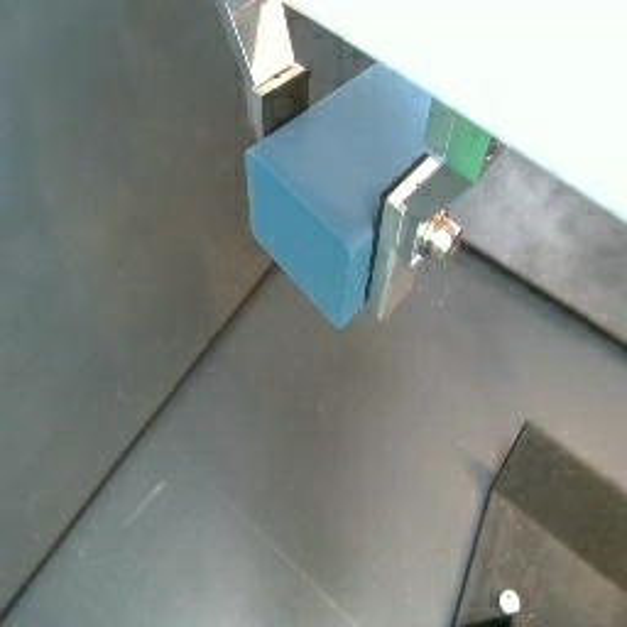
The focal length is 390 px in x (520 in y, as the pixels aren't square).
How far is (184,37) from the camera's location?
0.269m

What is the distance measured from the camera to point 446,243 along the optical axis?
10.7 cm

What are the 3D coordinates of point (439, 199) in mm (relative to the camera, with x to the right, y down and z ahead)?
(37, -24, 106)

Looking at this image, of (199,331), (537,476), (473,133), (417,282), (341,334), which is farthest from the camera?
(417,282)

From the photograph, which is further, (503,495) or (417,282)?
(417,282)

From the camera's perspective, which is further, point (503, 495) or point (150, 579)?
point (503, 495)

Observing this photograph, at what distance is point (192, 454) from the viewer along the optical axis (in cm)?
25.7

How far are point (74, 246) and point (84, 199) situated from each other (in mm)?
22

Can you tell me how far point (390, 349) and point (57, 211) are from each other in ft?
0.770

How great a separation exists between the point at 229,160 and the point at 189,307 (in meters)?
0.090

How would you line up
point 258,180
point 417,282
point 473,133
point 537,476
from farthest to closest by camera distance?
point 417,282
point 537,476
point 258,180
point 473,133

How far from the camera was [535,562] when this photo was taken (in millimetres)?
232

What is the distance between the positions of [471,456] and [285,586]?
14.2 cm

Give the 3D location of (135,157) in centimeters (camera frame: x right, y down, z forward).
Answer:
(-11.1, -7.8, 24.9)

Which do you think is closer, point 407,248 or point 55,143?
point 407,248

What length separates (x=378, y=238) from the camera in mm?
119

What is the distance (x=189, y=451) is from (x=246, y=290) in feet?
0.334

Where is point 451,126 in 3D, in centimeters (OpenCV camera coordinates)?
(3.7, -3.6, 9.7)

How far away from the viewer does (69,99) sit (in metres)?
0.225

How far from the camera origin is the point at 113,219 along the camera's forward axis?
241 millimetres

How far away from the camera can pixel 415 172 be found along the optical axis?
4.45 inches

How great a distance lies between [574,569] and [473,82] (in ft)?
0.841

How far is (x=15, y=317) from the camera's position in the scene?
0.210 metres
